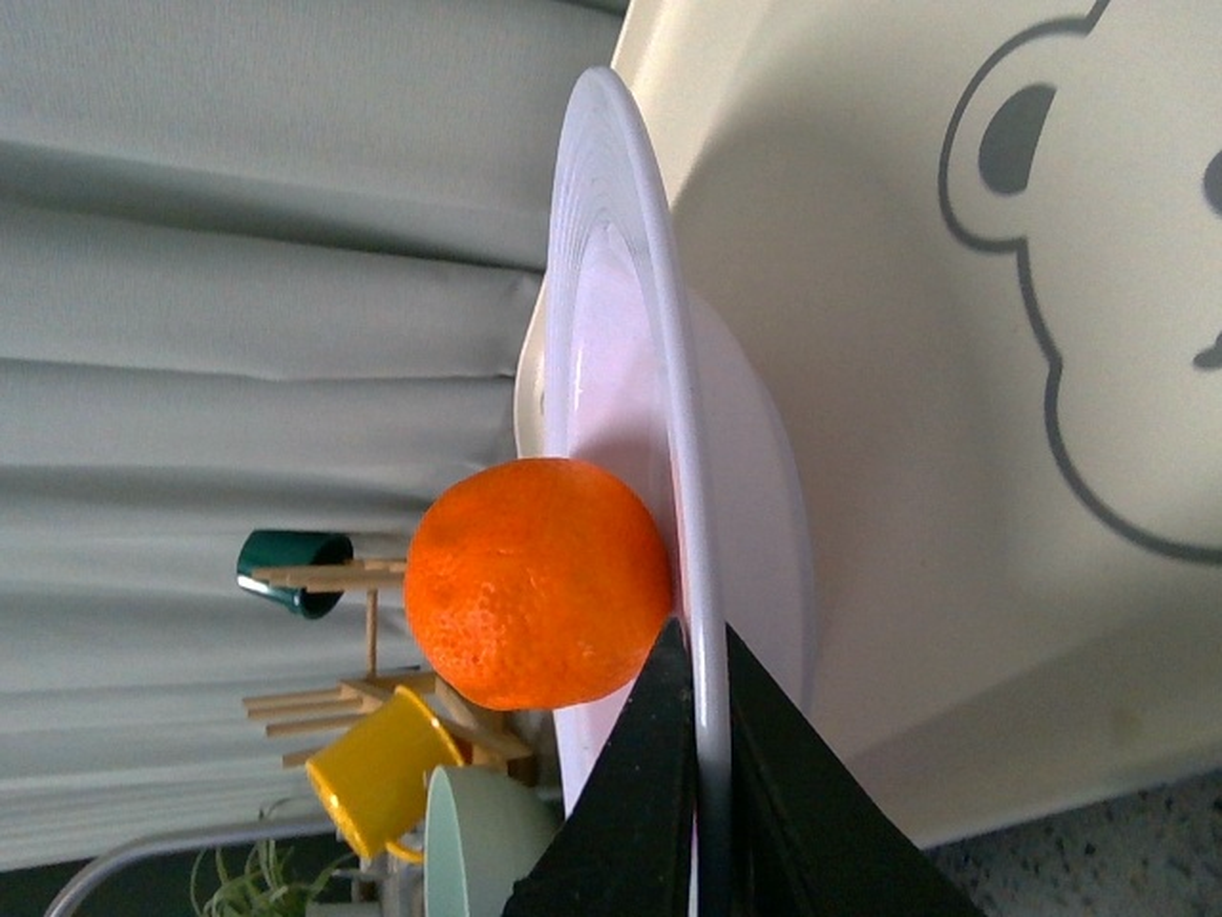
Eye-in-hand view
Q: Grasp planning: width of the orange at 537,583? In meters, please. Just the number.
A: 0.055
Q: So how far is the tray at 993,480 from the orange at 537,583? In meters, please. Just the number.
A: 0.081
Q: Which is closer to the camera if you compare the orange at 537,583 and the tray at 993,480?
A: tray
